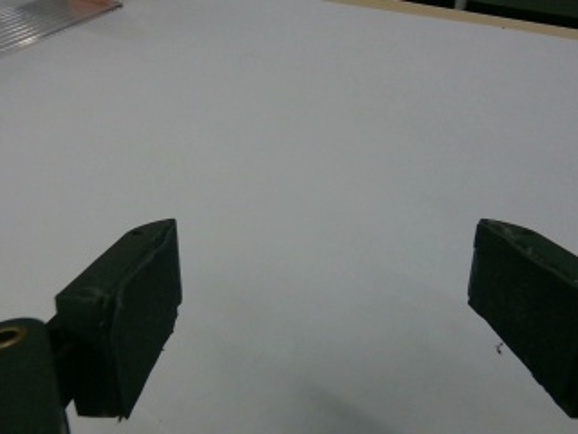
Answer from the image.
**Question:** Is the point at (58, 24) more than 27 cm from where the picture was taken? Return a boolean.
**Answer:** true

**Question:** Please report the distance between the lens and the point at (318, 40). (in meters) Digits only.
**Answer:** 0.331

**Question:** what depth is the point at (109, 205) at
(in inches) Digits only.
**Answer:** 8.1

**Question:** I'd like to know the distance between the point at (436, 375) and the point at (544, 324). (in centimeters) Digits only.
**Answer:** 7.5

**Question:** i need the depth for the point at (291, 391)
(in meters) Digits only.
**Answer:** 0.138

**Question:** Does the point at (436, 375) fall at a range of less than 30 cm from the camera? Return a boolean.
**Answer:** true

